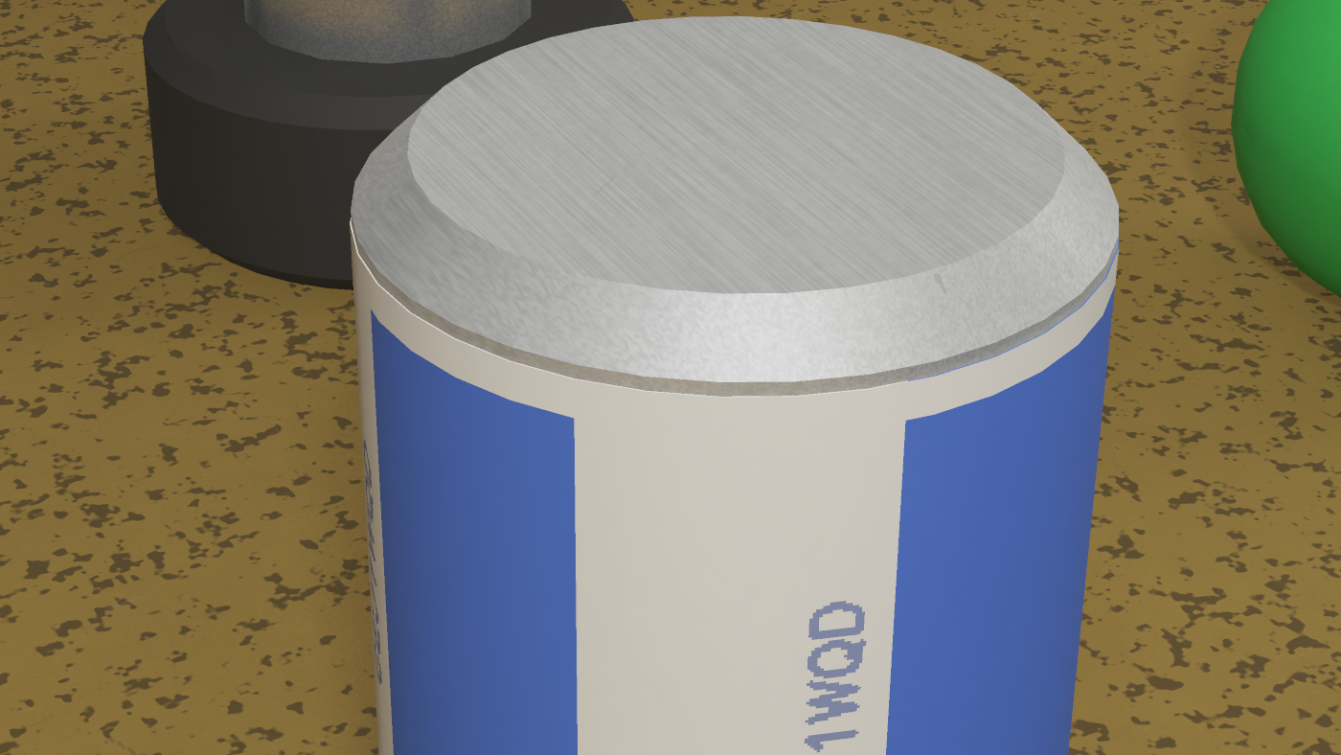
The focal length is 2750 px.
Q: If I'm looking through this camera, how far away is the point at (542, 679), in cm?
A: 18
Q: The point at (1238, 76) or the point at (784, 667): which one is farther away from the camera?
A: point at (1238, 76)
Q: Judging from the image, how far is the point at (272, 74) from the point at (542, 679), in cm?
A: 28
Q: i need the depth for the point at (272, 74)
Measure in cm.
A: 45
Q: Please report the distance between the lens and the point at (780, 572). Measure in cm.
A: 17
Q: How far away does the point at (1082, 200) sit from the point where this was shot, in cm?
A: 18
